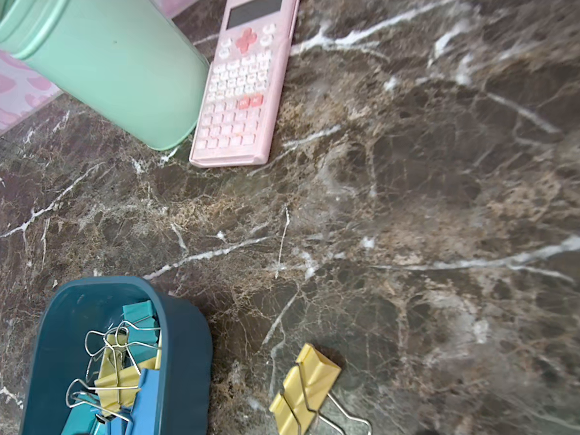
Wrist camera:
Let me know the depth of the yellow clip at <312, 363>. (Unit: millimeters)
About 205 millimeters.
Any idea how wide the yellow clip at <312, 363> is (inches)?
About 1.1 inches.
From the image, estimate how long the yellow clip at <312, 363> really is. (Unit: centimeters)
About 5.2 centimeters.
